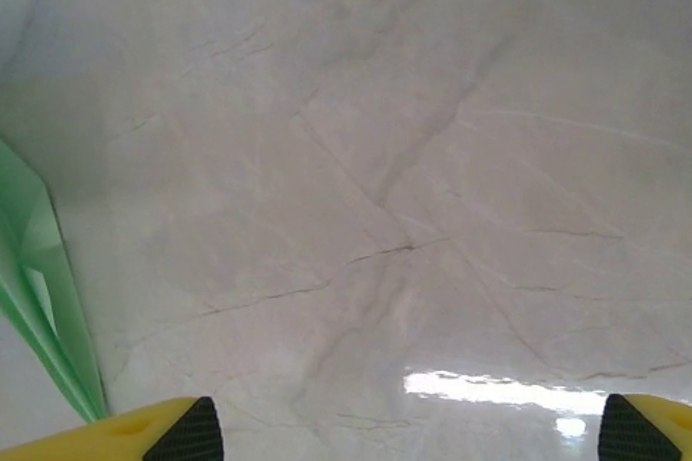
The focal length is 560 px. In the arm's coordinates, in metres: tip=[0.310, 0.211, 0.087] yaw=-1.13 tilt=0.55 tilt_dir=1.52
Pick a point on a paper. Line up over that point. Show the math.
Paper: at (0, 209)
Spot straight below the gripper: (536, 285)
Error right in the image ≈ -0.263 m
Error up in the image ≈ 0.000 m
Image right, in the arm's axes = (cos(yaw), sin(yaw)) = (cos(-1.13), sin(-1.13)) = (0.427, -0.904)
Image up, in the arm's axes = (-sin(yaw), cos(yaw)) = (0.904, 0.427)
Move = error right · image right + error up · image up = -0.263 · (0.427, -0.904) + 0.000 · (0.904, 0.427) = (-0.112, 0.238) m
Goal = tip + move = (0.310, 0.211) + (-0.112, 0.238) = (0.198, 0.449) m
Length of the move = √((-0.112)² + 0.238²) = 0.263 m
Already lined up (within 0.02 m)? 0.263 ≥ 0.02, so no
